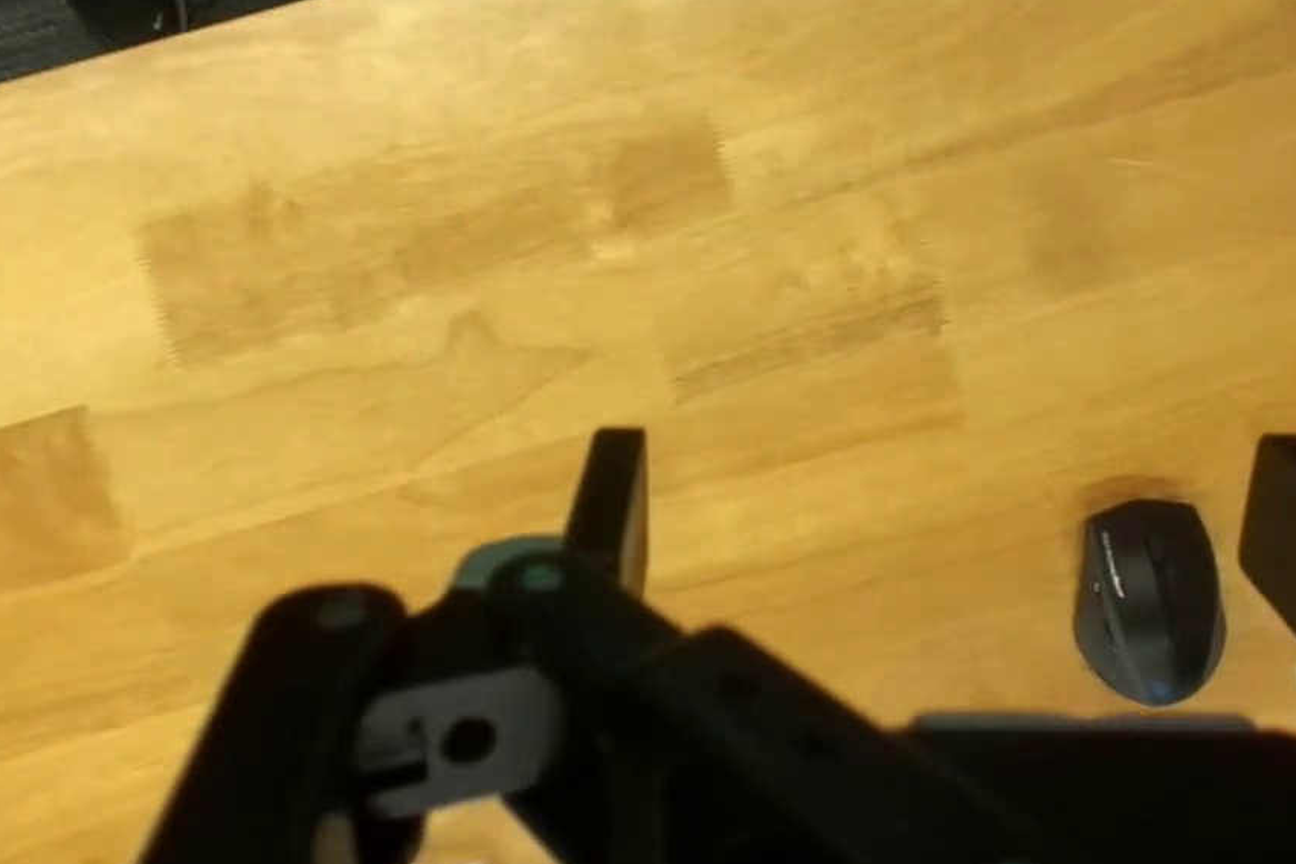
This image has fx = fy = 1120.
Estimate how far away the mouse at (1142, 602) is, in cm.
50.6
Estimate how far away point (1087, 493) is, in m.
0.55
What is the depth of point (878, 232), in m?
0.54
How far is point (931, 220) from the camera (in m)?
0.54
